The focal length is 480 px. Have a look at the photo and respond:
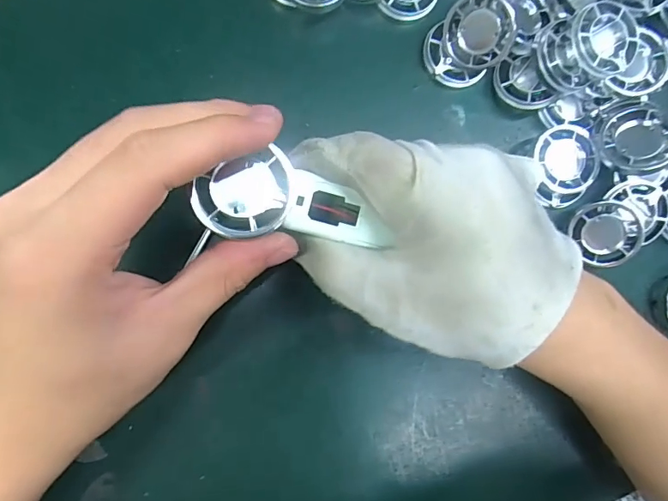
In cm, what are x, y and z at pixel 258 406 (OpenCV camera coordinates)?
(-4.1, 8.5, 26.5)

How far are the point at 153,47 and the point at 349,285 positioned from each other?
17.6 centimetres

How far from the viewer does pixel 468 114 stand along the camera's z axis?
0.939 feet

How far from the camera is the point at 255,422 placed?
265mm

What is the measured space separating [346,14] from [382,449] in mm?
250

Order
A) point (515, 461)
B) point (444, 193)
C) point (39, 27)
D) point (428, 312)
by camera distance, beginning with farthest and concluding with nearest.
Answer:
point (515, 461)
point (39, 27)
point (428, 312)
point (444, 193)

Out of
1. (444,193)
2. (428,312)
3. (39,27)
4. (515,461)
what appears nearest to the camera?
(444,193)

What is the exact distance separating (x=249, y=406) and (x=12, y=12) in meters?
0.25

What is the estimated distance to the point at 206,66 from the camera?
26.8cm

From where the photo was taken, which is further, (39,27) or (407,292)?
(39,27)

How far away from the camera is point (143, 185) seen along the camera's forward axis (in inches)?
5.39

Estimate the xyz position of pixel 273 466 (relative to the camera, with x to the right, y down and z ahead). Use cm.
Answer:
(-3.3, 11.8, 26.6)

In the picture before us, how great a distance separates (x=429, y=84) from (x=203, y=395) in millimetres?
216

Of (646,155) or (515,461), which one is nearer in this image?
(646,155)

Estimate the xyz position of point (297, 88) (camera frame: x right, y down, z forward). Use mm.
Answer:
(-21, -94, 280)

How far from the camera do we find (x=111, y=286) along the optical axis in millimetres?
149

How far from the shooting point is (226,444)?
0.863 feet

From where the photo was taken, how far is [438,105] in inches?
11.16

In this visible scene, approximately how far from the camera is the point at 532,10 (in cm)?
27.0

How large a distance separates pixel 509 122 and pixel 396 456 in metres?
0.21

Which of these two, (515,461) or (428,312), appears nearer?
(428,312)

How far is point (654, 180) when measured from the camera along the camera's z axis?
280 millimetres

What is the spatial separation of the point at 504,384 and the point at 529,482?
0.205 ft
